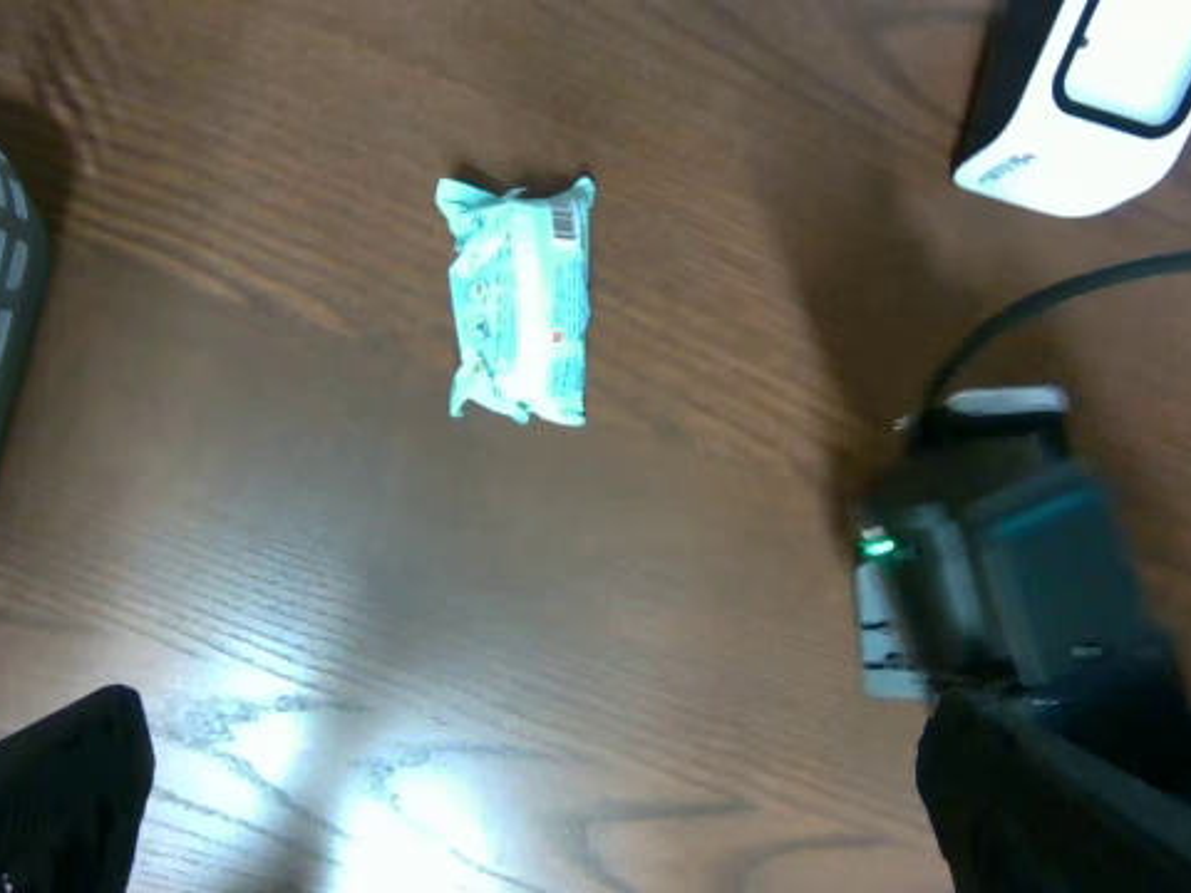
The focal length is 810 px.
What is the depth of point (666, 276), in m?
0.433
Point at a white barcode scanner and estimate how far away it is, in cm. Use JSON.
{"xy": [1102, 65], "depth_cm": 37.1}
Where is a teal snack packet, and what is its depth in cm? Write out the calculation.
Position in the image: (522, 239)
Edge pixels: (516, 189), (516, 420)
Size in the image = 420 - 189 = 231 px
True size ~ 11.4 cm
Distance = focal length * true size / size in the image = 810 * 11.4 / 231 = 40.0 cm
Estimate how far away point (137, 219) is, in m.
0.405
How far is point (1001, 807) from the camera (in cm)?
7.9
